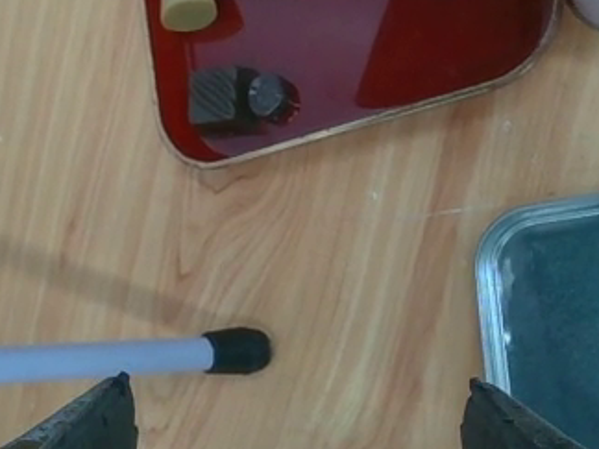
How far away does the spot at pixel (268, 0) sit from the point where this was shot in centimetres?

about 34.8 cm

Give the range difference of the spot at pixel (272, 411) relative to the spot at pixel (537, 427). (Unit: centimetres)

about 21.5 cm

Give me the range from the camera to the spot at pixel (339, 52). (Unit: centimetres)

about 33.1 cm

